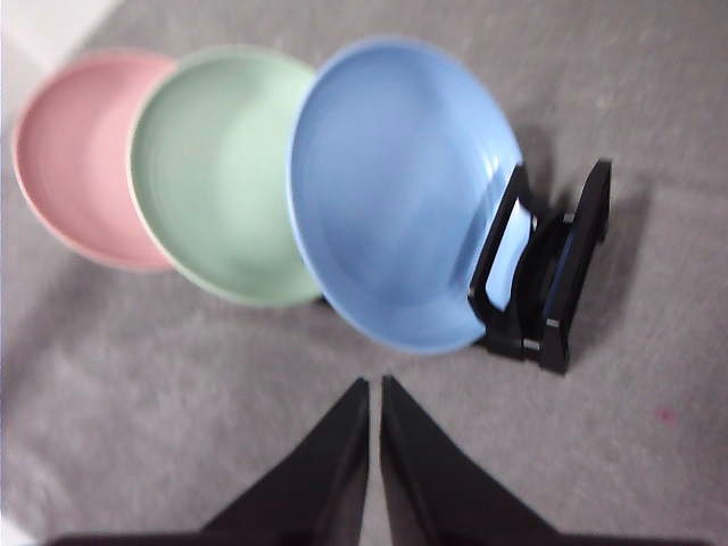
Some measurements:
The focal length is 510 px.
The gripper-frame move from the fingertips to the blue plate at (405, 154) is 22 mm right, 19 mm up and 259 mm forward.
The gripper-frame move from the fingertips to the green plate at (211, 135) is 123 mm left, 27 mm up and 296 mm forward.
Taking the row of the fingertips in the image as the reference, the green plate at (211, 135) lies above it.
